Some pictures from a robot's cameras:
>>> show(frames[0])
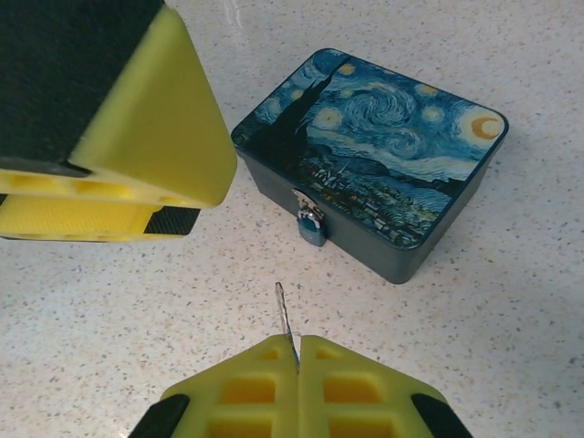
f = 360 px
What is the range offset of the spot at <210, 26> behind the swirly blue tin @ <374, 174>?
259 millimetres

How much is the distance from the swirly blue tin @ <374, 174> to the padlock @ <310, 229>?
72 millimetres

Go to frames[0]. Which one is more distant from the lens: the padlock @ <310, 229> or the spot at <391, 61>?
the spot at <391, 61>

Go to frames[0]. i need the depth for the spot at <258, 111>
297 millimetres

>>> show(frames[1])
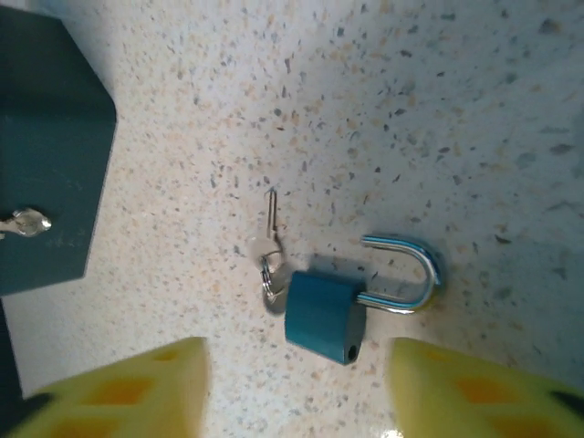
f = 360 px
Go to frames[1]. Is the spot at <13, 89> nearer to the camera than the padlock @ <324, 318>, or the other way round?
the padlock @ <324, 318>

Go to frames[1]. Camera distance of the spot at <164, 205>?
187 millimetres

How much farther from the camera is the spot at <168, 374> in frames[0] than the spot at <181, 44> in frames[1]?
124 millimetres

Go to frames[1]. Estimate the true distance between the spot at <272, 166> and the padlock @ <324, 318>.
56 millimetres

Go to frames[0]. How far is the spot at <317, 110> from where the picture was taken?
284 millimetres

